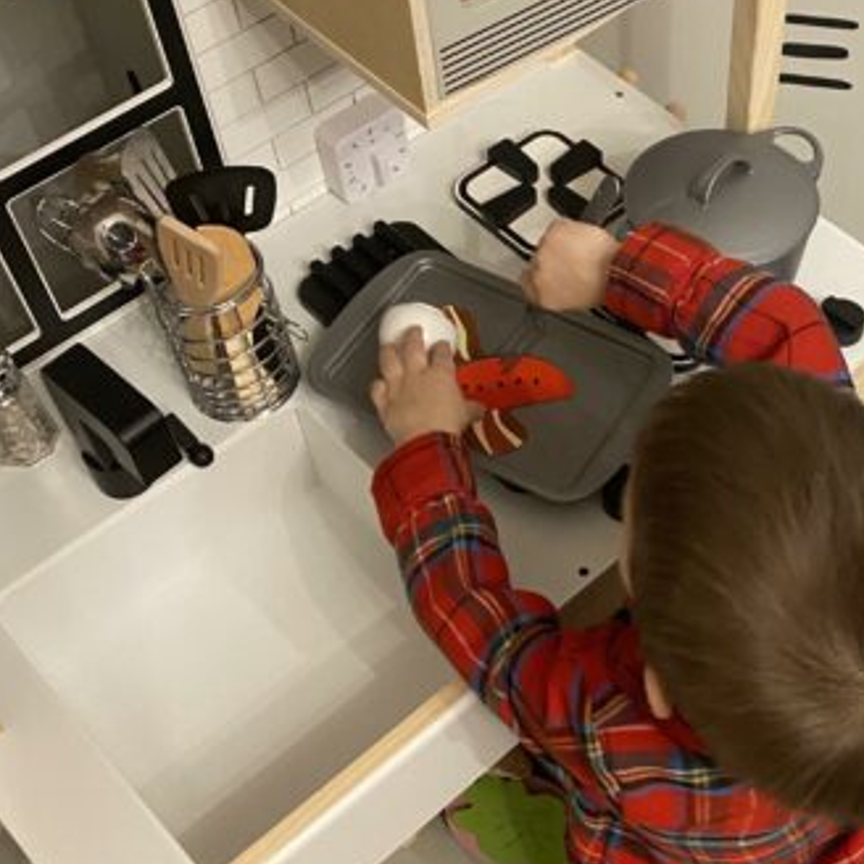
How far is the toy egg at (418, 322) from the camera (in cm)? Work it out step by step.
Edges: (379, 327), (459, 333)
True size ≈ 6.2 cm
Apparent size = √((459 − 379)² + (333 − 327)²) = 80 px
Focal length ≈ 1410 px
Distance from the camera = focal length × true size ÷ apparent size = 1410 × 6.2 ÷ 80 = 109.3 cm
